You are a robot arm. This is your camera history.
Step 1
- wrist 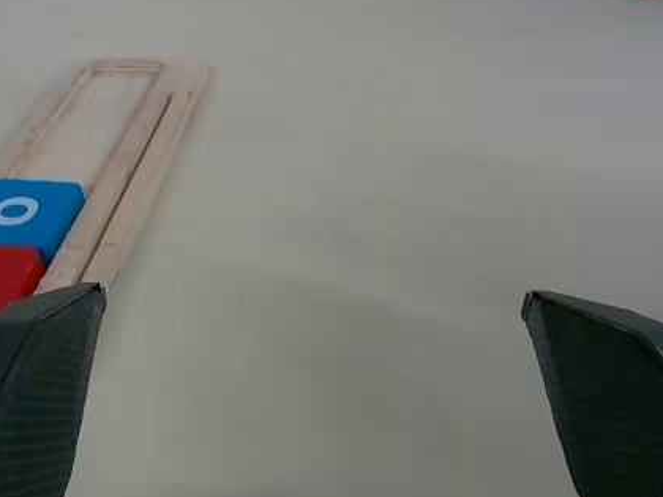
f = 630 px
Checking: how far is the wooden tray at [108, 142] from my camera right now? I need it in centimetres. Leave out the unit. 22.1
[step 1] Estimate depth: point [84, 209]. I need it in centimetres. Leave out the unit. 18.4
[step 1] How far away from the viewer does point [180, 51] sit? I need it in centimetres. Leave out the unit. 28.9
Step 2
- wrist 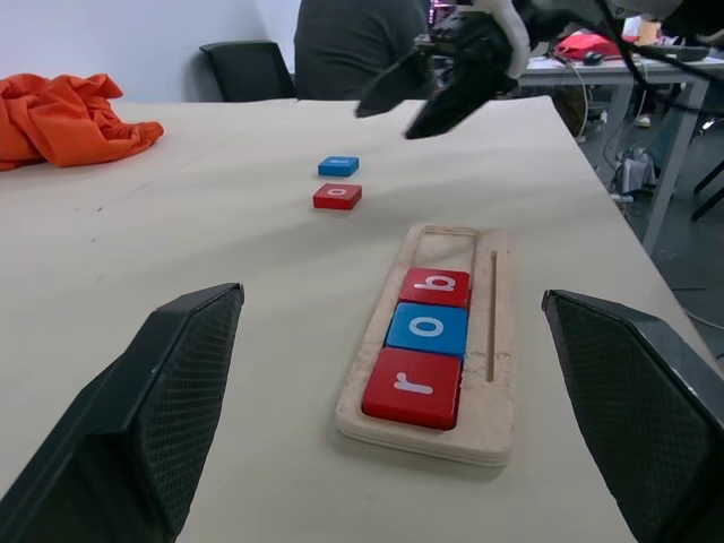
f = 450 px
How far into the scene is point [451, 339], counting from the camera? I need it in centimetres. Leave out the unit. 17.9
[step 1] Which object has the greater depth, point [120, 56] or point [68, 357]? point [120, 56]
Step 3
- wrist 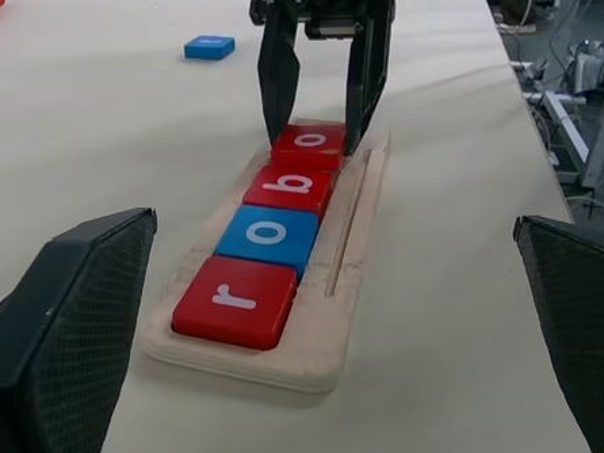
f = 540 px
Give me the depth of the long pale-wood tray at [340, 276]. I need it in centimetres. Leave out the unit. 18.0
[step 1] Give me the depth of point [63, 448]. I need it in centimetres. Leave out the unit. 7.9
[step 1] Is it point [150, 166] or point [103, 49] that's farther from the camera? point [103, 49]
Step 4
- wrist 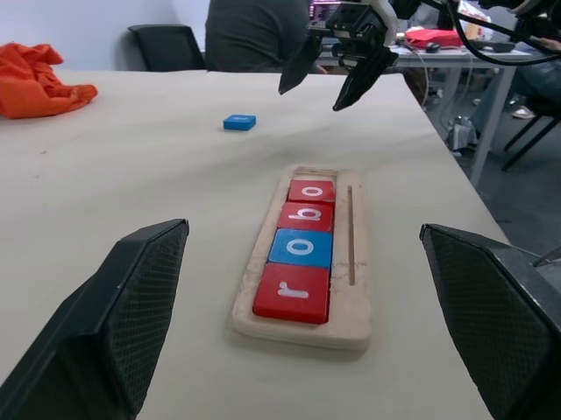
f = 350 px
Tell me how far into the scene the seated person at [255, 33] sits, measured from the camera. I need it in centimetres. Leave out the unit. 111.2
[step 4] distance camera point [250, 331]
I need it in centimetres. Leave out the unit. 14.7
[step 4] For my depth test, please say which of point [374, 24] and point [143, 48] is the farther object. point [143, 48]
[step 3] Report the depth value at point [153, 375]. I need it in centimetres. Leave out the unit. 15.8
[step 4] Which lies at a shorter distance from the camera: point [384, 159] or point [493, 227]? point [493, 227]
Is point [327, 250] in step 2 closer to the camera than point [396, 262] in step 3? No
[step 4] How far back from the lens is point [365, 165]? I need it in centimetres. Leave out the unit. 31.0
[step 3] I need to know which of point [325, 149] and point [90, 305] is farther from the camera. point [325, 149]
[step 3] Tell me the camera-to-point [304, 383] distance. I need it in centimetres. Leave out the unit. 14.8
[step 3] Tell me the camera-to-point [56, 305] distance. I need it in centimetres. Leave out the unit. 6.4
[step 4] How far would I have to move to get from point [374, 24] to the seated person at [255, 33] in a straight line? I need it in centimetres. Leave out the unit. 92.7
